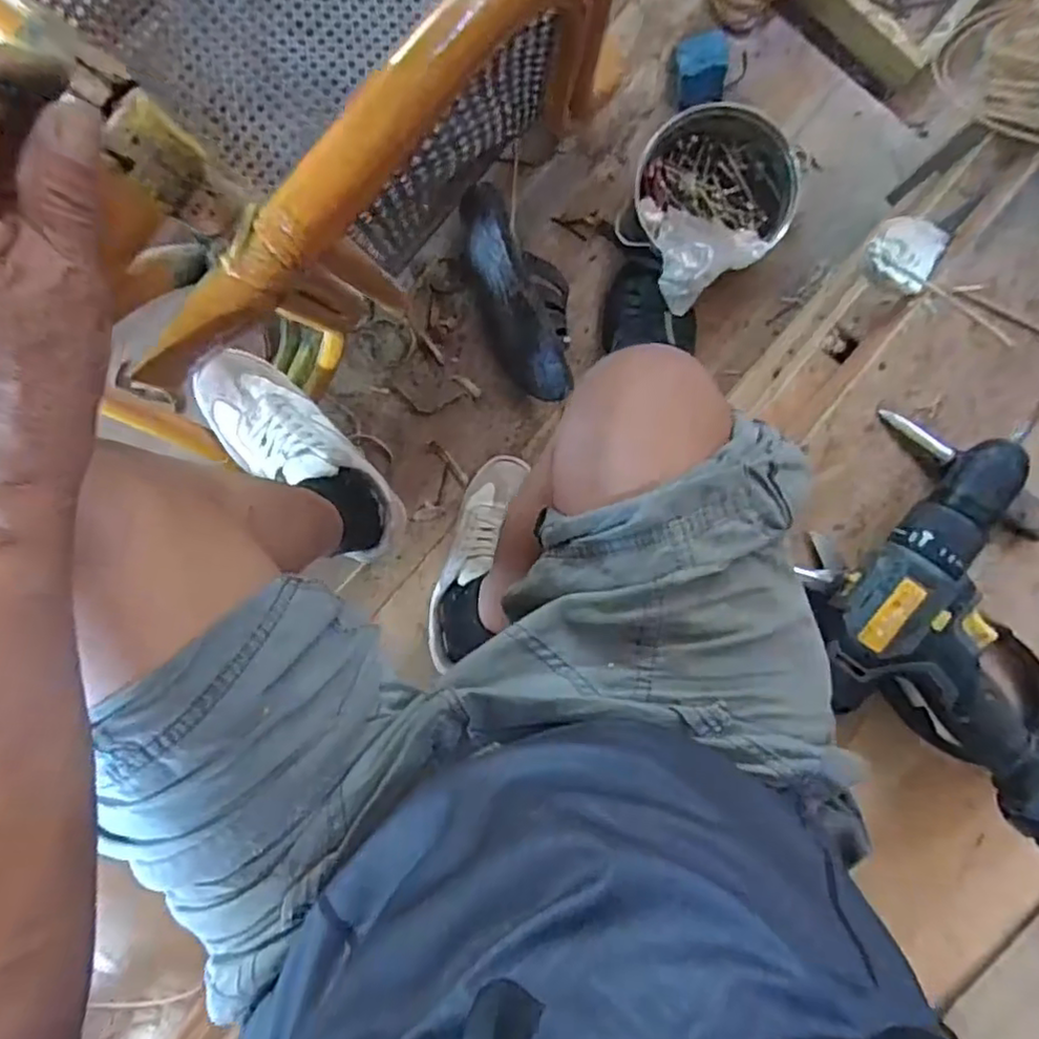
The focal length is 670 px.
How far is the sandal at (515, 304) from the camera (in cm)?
73.6
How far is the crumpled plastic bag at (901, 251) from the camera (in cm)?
49.7
